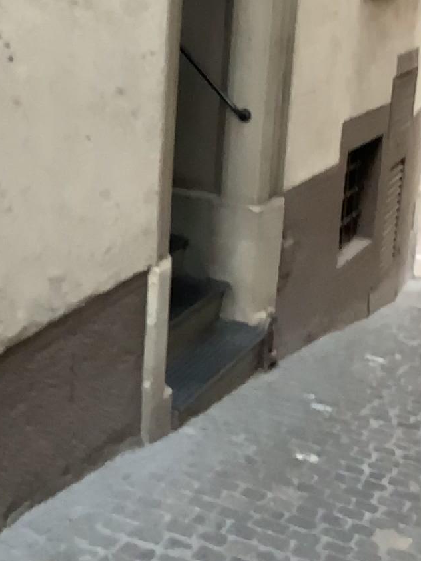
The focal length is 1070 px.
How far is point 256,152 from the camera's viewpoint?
16.4 ft

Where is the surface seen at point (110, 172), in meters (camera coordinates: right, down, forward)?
(-0.32, -0.35, 3.41)

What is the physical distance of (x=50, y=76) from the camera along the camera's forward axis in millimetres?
2923

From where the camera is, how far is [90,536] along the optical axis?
3.05 meters

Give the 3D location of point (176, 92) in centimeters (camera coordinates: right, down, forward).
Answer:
(-16, -86, 487)

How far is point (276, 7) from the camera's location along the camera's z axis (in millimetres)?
4772

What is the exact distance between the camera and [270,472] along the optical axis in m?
3.74

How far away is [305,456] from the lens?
3932 mm

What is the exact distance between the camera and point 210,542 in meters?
3.15

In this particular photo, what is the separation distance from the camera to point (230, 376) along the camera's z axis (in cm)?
464

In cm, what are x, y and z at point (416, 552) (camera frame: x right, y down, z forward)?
(61, 81, 333)

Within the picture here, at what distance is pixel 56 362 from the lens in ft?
10.8
